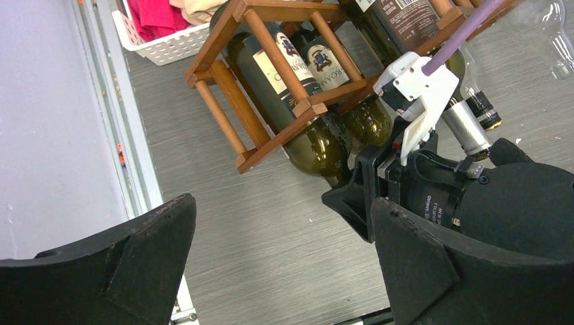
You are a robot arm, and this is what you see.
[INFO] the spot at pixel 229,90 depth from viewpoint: 33.0cm
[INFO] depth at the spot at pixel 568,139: 47.7cm
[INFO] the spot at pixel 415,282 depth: 9.6cm
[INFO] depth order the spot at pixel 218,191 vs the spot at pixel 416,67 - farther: the spot at pixel 218,191
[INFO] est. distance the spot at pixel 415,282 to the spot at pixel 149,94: 50.7cm
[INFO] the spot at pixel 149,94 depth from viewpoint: 49.2cm
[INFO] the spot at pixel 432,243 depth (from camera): 8.4cm
